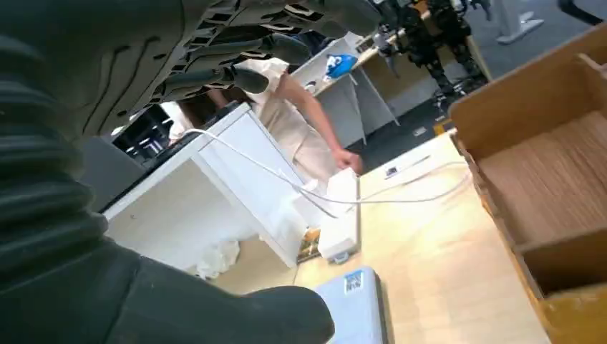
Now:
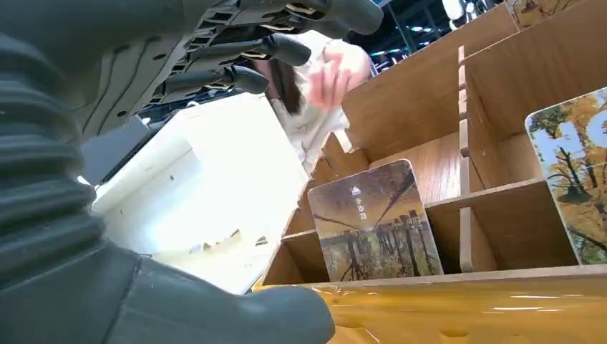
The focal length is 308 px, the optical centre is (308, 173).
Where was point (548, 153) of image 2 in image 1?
out of view
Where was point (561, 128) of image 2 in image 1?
out of view
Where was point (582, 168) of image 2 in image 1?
out of view
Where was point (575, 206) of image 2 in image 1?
out of view
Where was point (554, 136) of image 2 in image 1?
out of view
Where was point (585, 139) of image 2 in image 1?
out of view
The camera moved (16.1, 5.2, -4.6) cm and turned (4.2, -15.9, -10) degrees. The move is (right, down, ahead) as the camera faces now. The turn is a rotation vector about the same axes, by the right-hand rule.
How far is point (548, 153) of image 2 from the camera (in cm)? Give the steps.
Match in image 1: out of view, so can't triangulate
Depth by eye ~ 9.5 cm
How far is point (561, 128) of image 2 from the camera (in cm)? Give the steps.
Match in image 1: out of view, so can't triangulate
Depth by eye ~ 9.3 cm
